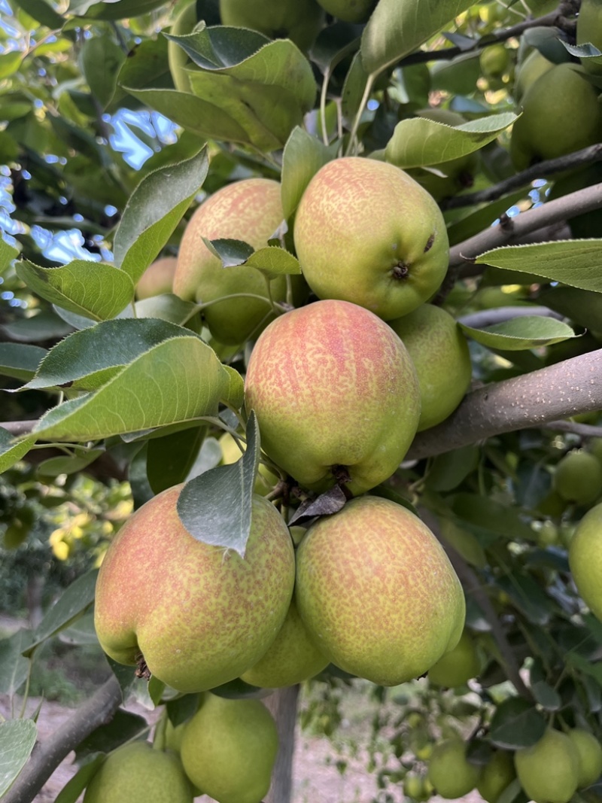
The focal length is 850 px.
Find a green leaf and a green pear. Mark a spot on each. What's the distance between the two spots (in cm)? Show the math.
Green leaf: at (149, 394), depth ≈ 28.9 cm
Green pear: at (193, 595), depth ≈ 31.2 cm
Difference across the image ≈ 7.4 cm
Depth difference = 31.2 − 28.9 = 2.3 cm
Distance = √(difference across the image² + depth difference²) = √(7.4² + 2.3²) = 7.7 cm
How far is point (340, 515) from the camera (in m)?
0.353
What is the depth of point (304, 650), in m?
0.370
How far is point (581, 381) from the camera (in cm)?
35.0
